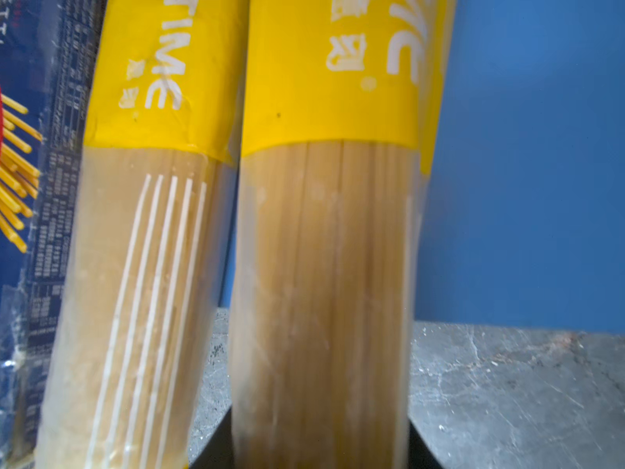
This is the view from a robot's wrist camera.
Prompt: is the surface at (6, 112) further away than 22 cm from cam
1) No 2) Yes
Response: 1

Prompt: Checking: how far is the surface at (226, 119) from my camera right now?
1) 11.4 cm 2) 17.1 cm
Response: 1

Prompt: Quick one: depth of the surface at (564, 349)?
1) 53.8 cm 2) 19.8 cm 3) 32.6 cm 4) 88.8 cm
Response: 2

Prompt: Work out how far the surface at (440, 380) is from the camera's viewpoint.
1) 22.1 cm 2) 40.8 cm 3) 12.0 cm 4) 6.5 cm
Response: 1

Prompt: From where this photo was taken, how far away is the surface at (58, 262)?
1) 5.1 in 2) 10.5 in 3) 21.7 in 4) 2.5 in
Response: 1

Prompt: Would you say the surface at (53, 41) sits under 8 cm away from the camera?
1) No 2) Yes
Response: 1

